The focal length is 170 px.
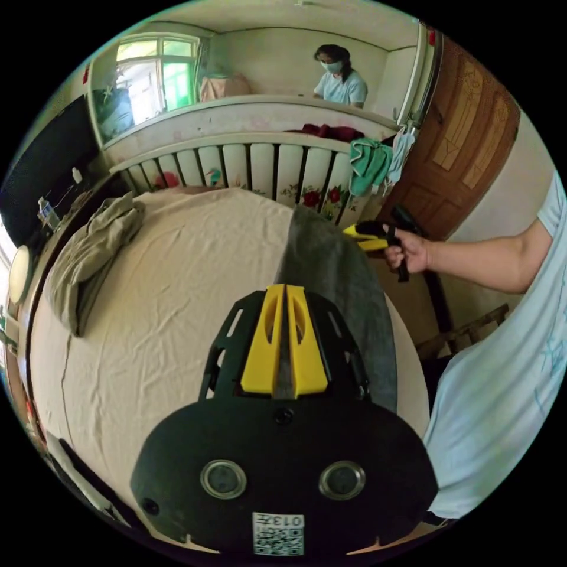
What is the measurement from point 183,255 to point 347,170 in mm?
838

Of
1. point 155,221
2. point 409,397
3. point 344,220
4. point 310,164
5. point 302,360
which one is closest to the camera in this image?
point 302,360

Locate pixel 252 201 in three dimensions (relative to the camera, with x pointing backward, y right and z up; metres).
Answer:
(-0.413, -0.094, 0.237)

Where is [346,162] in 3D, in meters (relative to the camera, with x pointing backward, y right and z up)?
(-0.648, 0.297, 0.622)

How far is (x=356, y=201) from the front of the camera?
0.85 metres

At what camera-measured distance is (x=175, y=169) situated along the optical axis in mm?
694

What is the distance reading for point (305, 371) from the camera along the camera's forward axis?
67 millimetres

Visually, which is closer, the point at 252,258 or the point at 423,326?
the point at 252,258

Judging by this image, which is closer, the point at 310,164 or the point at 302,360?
the point at 302,360

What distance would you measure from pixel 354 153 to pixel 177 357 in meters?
0.94

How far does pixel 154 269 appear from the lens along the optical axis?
11.84 inches

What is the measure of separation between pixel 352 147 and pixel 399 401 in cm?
90.2

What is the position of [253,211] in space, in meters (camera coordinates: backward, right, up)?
(-0.395, -0.086, 0.198)

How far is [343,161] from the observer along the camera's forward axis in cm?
65.0

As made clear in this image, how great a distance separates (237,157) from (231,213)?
22.56 inches

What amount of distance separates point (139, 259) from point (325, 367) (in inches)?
18.28

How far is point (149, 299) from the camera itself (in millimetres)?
268

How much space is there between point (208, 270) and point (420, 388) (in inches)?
19.04

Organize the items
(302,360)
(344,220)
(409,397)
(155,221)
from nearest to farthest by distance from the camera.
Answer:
(302,360) < (409,397) < (155,221) < (344,220)

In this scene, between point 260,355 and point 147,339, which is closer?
point 260,355

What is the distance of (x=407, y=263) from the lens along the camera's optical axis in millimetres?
297

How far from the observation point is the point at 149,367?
21.2 centimetres

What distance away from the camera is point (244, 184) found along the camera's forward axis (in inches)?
32.14
